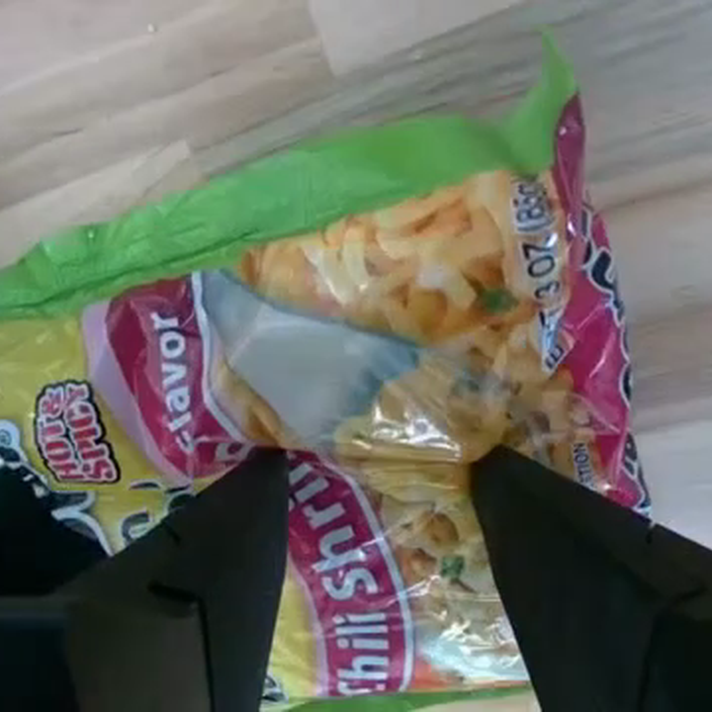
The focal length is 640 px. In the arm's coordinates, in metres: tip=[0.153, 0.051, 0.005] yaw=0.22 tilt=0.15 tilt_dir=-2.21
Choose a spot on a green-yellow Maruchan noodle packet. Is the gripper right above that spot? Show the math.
Green-yellow Maruchan noodle packet: at (378, 339)
Where the gripper would land: (385, 474)
Gap right in the image ≈ -0.001 m
Gap up in the image ≈ 0.027 m
Image right, in the arm's axes = (cos(yaw), sin(yaw)) = (cos(0.22), sin(0.22)) = (0.976, 0.218)
Image up, in the arm's axes = (-sin(yaw), cos(yaw)) = (-0.218, 0.976)
Move = gap right * image right + gap up * image up = -0.001 * (0.976, 0.218) + 0.027 * (-0.218, 0.976) = (-0.007, 0.026) m
Goal = tip + move = (0.153, 0.051) + (-0.007, 0.026) = (0.146, 0.077) m
Length of the move = sqrt((-0.007)^2 + 0.026^2) = 0.027 m
Lined up (within 0.02 m)? 0.027 >= 0.02, so no
